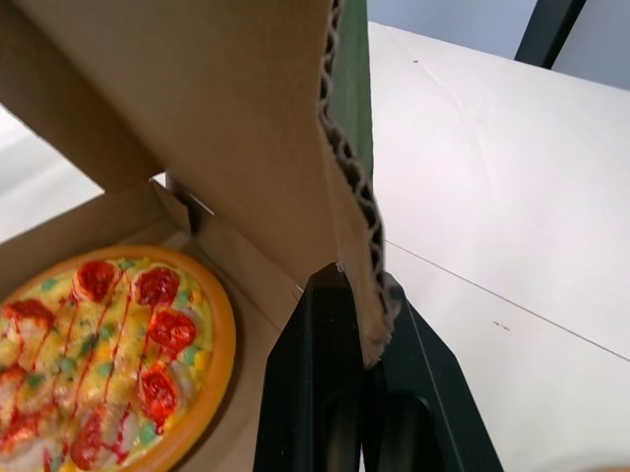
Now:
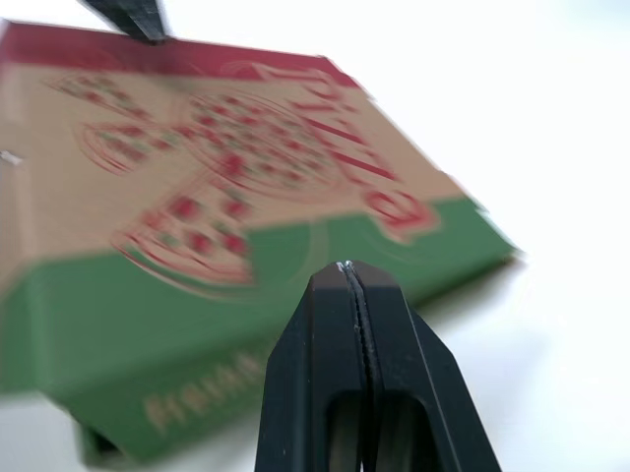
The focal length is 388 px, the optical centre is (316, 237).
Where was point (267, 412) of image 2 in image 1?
on the gripper
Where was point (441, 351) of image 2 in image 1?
on the gripper
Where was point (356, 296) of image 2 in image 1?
on the gripper
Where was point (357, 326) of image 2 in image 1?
on the gripper
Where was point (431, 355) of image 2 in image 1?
on the gripper
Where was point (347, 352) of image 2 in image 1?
on the gripper
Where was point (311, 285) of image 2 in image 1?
on the gripper
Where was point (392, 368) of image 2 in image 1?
on the gripper
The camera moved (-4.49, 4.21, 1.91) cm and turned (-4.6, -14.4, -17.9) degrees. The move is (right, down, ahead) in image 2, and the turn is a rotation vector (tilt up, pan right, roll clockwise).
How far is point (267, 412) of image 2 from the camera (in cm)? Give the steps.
Match in image 1: it moves with the camera, so can't triangulate
Depth ≈ 5.8 cm
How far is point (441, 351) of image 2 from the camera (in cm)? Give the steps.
Match in image 1: it moves with the camera, so can't triangulate
Depth ≈ 6.7 cm
